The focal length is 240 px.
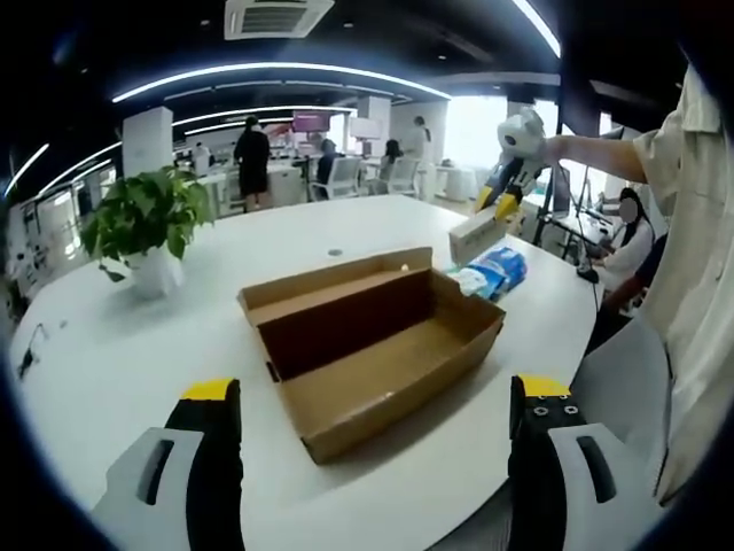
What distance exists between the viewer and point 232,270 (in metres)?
0.532

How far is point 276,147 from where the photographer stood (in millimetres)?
4918

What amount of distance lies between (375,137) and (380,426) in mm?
4028

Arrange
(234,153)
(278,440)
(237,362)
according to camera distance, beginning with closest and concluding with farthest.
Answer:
(278,440) < (237,362) < (234,153)

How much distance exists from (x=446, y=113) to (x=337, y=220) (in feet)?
18.341

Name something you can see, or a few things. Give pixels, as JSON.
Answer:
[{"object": "potted green plant", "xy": [143, 224]}]

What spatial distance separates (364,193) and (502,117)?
3.606m

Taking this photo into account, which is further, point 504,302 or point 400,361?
point 504,302

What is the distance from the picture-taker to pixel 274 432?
0.719 feet

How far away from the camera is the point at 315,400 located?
0.265 m

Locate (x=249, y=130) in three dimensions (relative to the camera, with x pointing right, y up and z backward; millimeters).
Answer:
(-1430, 1612, -2113)

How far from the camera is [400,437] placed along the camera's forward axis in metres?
0.229

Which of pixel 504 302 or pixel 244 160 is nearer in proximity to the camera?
pixel 504 302

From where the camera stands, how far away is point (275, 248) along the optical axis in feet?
2.124

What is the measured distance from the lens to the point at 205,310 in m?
0.390

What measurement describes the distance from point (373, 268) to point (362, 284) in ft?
0.188

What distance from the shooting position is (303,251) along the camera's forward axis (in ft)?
2.084

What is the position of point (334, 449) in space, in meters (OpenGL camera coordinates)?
(-0.041, -0.172, -0.189)
